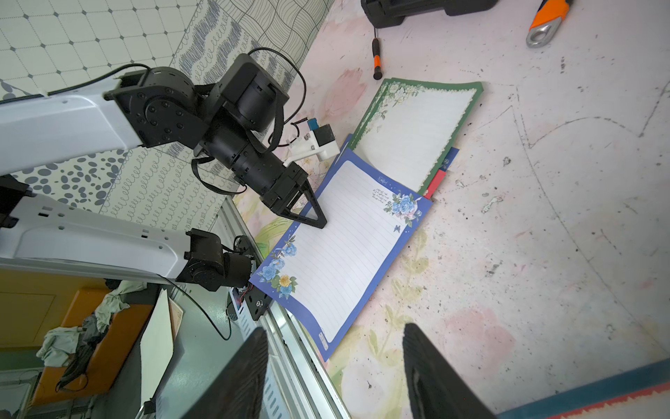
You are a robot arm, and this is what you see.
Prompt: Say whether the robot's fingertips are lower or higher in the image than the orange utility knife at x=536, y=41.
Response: lower

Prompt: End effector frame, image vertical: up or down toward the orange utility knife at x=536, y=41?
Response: up

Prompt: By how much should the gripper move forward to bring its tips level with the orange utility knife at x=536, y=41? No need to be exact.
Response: 0.25 m

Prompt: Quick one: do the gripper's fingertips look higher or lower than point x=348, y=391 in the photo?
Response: higher

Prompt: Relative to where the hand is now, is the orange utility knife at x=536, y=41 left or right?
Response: right

